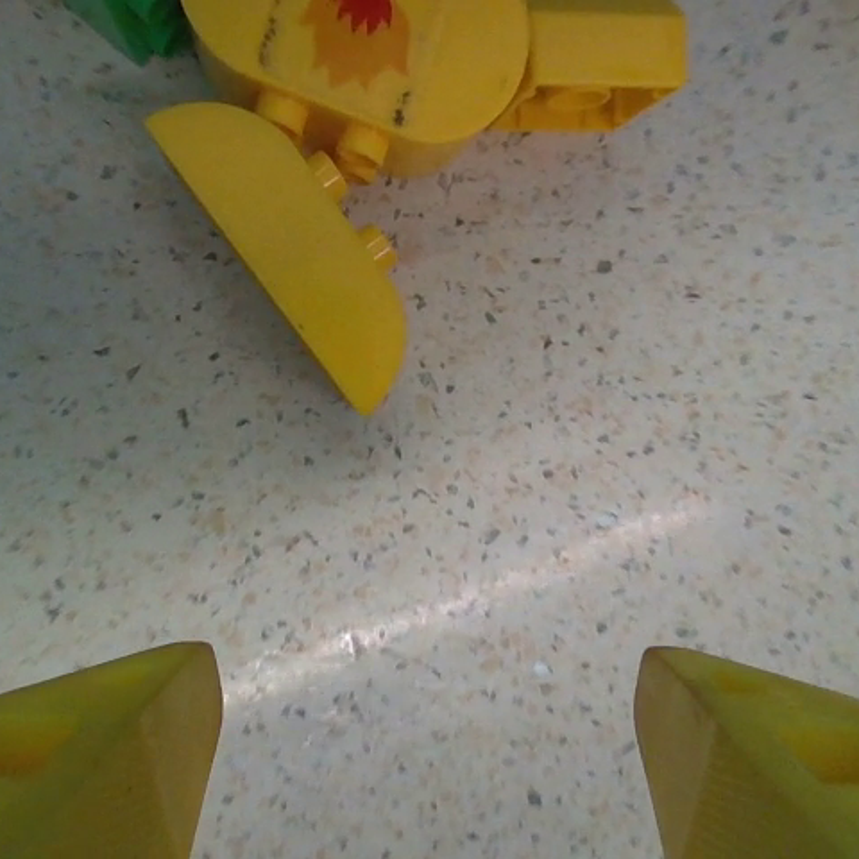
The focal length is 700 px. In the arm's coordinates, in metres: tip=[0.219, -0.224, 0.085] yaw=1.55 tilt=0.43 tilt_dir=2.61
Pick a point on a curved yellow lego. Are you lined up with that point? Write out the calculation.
Curved yellow lego: at (292, 251)
Spot straight below the gripper: (360, 544)
Error right in the image ~ -0.015 m
Error up in the image ~ 0.062 m
Image right, in the arm's axes = (cos(yaw), sin(yaw)) = (cos(1.55), sin(1.55)) = (0.021, 1.000)
Image up, in the arm's axes = (-sin(yaw), cos(yaw)) = (-1.000, 0.021)
Move = error right * image right + error up * image up = -0.015 * (0.021, 1.000) + 0.062 * (-1.000, 0.021) = (-0.062, -0.014) m
Target = tip + move = (0.219, -0.224) + (-0.062, -0.014) = (0.157, -0.238) m
Distance to move = sqrt((-0.062)**2 + (-0.014)**2) = 0.064 m
Lined up (within 0.02 m)? 0.064 >= 0.02, so no
